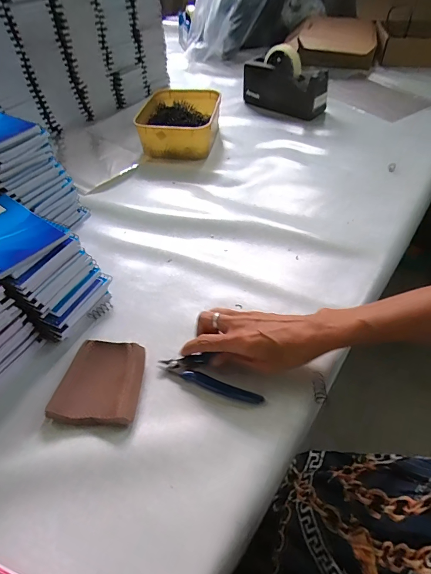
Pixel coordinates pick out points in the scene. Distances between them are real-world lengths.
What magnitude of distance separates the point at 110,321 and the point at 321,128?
656 mm

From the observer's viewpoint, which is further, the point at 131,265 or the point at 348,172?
the point at 348,172

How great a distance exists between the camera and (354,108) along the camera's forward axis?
0.876 metres

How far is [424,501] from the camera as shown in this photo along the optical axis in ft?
1.195

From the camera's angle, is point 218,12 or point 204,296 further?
point 218,12

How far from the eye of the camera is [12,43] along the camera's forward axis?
679 mm

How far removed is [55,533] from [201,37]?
1.335 metres

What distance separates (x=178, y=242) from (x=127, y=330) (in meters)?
0.175

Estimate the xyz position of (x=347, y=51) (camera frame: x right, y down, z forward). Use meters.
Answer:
(0.378, -0.672, 0.988)

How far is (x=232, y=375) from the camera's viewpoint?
1.221 ft

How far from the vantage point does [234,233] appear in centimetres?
55.2

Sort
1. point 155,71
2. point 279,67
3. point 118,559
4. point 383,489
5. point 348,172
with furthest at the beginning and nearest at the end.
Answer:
point 155,71
point 279,67
point 348,172
point 383,489
point 118,559

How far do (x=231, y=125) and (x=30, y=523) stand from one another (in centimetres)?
83.6

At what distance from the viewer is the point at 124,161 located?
76.6 centimetres

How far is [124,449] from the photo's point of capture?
0.331 meters

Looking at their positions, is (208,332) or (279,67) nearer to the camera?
(208,332)

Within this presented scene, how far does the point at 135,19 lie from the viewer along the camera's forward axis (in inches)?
34.57

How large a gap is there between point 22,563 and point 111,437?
0.361 feet

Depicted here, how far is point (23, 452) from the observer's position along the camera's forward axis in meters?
0.335

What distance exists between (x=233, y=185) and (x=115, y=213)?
22.2cm

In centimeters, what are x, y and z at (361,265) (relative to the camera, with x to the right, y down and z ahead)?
(20.4, -3.0, 48.4)

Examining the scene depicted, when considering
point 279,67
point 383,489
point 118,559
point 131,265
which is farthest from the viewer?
point 279,67

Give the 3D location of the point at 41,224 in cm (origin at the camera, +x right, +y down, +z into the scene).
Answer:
(-19.9, -7.2, 39.6)
